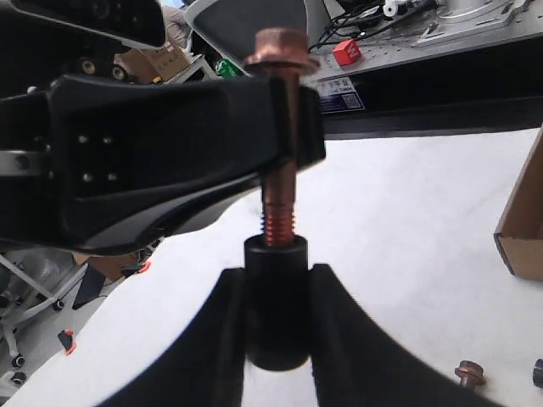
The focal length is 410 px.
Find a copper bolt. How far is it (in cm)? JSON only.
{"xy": [470, 372], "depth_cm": 28.0}
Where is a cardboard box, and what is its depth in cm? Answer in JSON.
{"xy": [519, 232], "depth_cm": 31.9}
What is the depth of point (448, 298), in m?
0.342
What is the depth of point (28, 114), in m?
0.132
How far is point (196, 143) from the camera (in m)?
0.110
